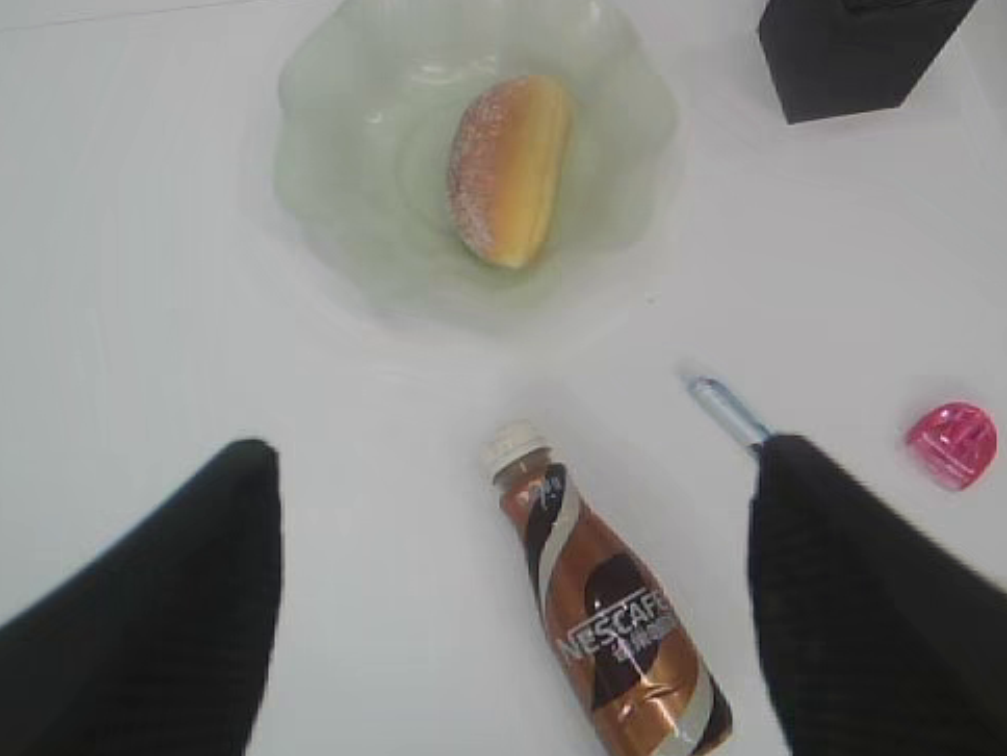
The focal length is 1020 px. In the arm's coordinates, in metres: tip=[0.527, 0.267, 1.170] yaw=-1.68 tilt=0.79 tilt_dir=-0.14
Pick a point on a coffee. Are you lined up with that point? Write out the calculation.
Coffee: pixel (612, 621)
Spot straight below the gripper: (477, 657)
Error right in the image ~ 0.059 m
Error up in the image ~ 0.013 m
Image right, in the arm's axes = (cos(yaw), sin(yaw)) = (cos(-1.68), sin(-1.68)) = (-0.109, -0.994)
Image up, in the arm's axes = (-sin(yaw), cos(yaw)) = (0.994, -0.109)
Move = error right * image right + error up * image up = 0.059 * (-0.109, -0.994) + 0.013 * (0.994, -0.109) = (0.006, -0.060) m
Goal = tip + move = (0.527, 0.267) + (0.006, -0.060) = (0.533, 0.207) m
Distance to move = sqrt(0.006**2 + (-0.060)**2) = 0.060 m
Lined up (within 0.02 m)? 0.060 >= 0.02, so no
